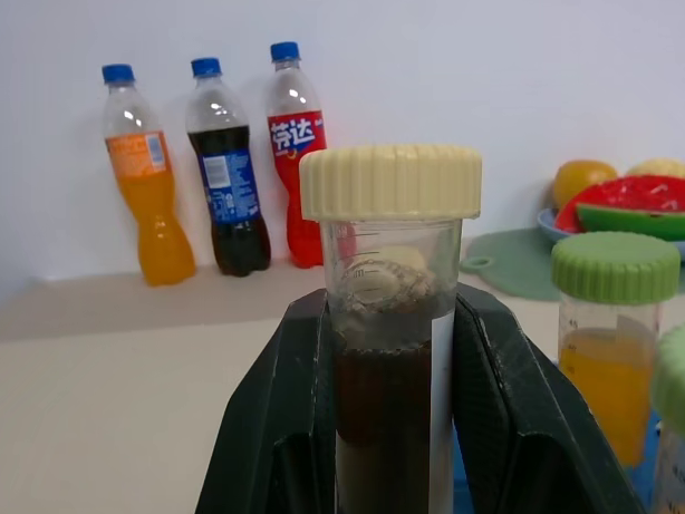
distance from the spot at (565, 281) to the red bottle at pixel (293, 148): 388 mm
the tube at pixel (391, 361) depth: 77 mm
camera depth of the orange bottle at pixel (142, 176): 490 mm
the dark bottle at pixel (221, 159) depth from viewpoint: 487 mm
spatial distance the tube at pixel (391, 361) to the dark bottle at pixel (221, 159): 451 mm
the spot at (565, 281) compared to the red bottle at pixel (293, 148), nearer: The spot at (565, 281)
